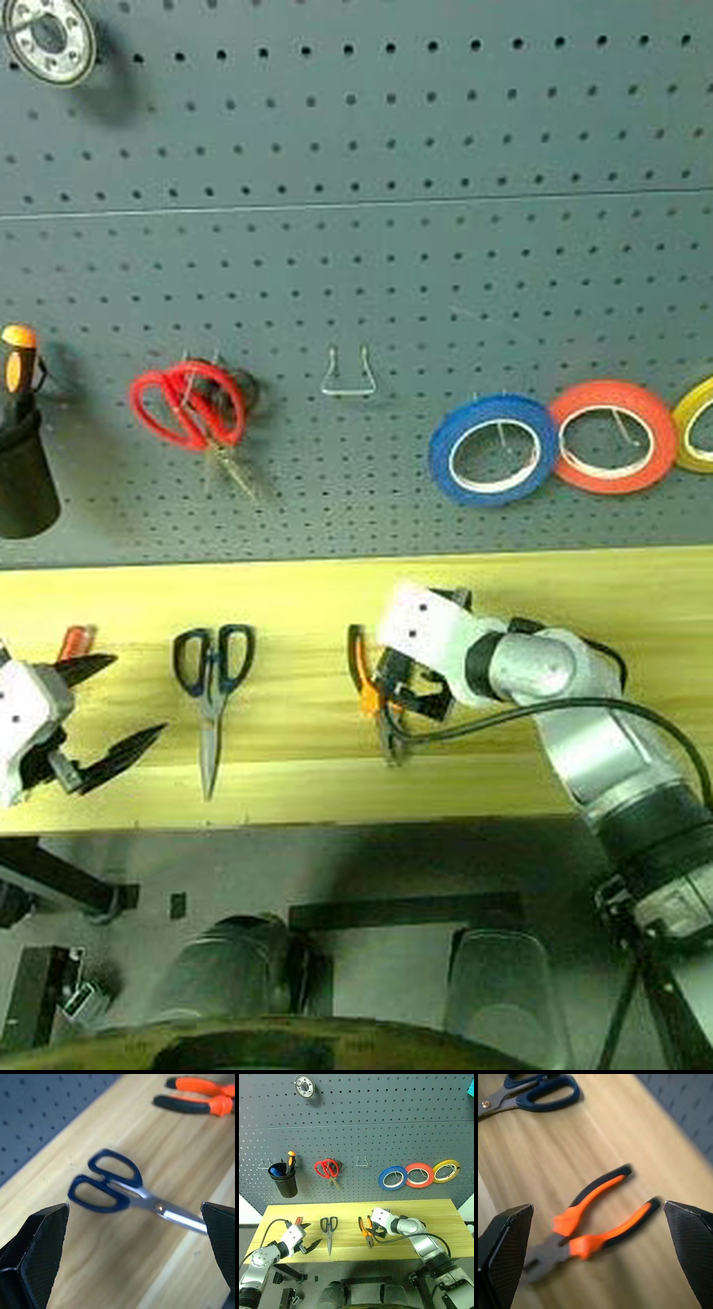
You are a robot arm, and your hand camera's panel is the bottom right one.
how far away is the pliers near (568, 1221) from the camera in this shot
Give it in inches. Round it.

roughly 7 in

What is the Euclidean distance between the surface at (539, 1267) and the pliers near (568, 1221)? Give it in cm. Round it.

roughly 4 cm

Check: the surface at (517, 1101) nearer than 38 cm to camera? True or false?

true

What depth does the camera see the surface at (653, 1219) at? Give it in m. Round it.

roughly 0.20 m

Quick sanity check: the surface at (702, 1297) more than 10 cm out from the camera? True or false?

false

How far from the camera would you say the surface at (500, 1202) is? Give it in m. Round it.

roughly 0.18 m

